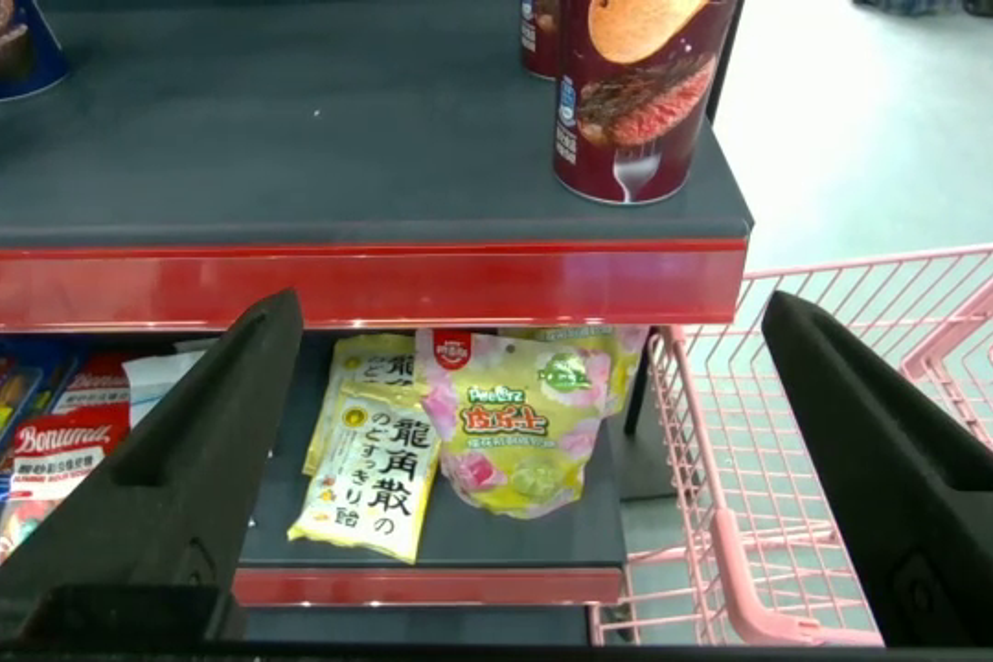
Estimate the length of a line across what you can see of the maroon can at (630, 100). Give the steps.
Actual span ~ 6.1 cm
Endpoints: (555, 98), (704, 103)
Apparent span = sqrt((704 - 555)**2 + (103 - 98)**2) = 149 px
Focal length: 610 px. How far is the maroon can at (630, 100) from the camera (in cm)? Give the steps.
Distance from the camera = focal length * actual span / apparent span = 610 * 6.1 / 149 = 25.0 cm
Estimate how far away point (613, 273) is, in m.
0.272
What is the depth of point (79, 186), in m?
0.308
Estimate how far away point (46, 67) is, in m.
0.377
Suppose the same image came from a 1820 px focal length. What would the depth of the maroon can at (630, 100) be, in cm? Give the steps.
Distance from the camera = focal length * actual span / apparent span = 1820 * 6.1 / 149 = 74.5 cm
